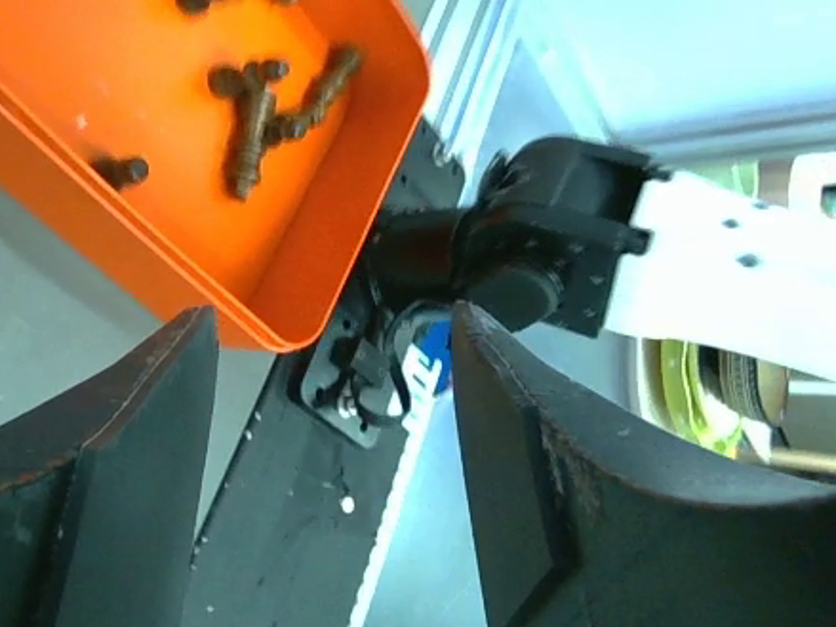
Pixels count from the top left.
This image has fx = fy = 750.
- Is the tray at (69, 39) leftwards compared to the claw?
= Yes
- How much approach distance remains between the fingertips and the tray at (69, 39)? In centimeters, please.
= 16.9
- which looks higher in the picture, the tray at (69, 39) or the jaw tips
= The tray at (69, 39)
